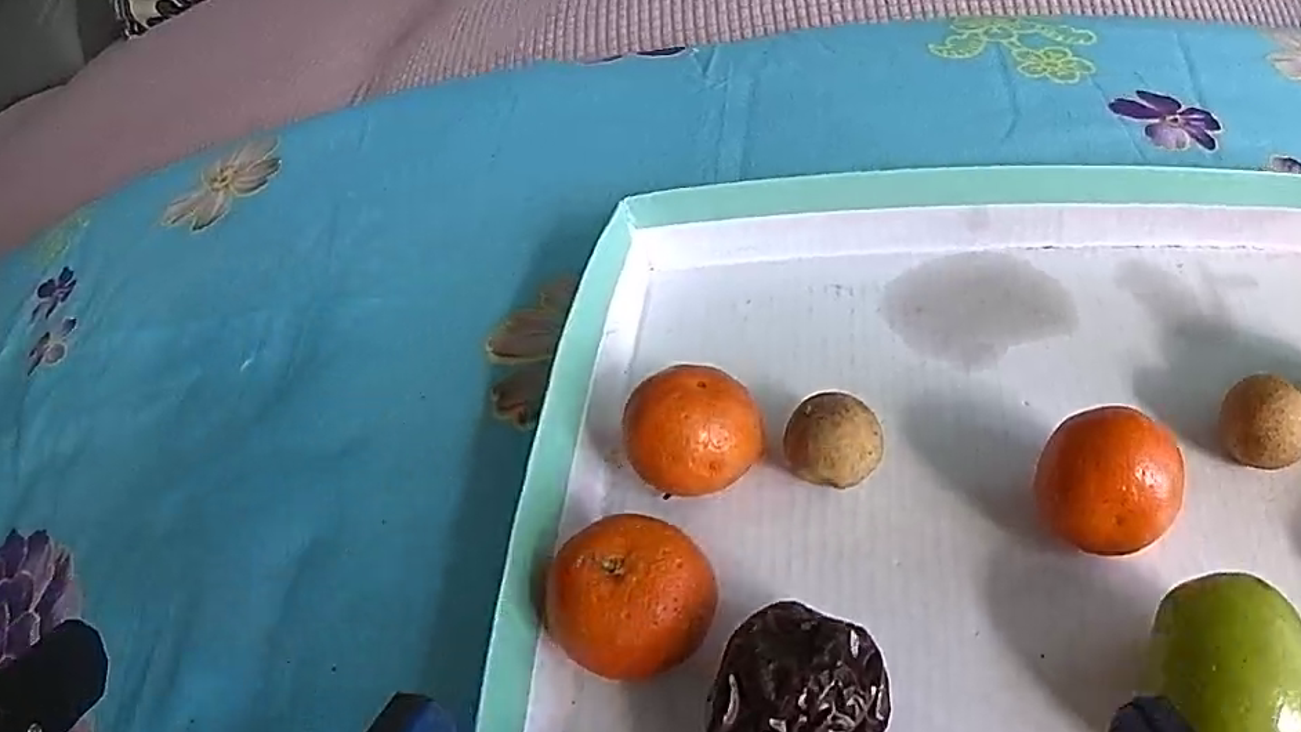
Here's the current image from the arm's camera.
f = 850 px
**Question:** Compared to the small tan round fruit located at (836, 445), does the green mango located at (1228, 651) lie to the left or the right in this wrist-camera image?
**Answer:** right

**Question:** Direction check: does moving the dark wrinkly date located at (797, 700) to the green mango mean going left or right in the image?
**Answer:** right

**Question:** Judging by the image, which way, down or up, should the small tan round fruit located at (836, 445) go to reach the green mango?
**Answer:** down

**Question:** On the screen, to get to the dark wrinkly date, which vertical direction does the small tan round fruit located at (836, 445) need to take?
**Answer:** down

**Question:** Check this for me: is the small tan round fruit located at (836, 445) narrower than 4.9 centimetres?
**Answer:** yes

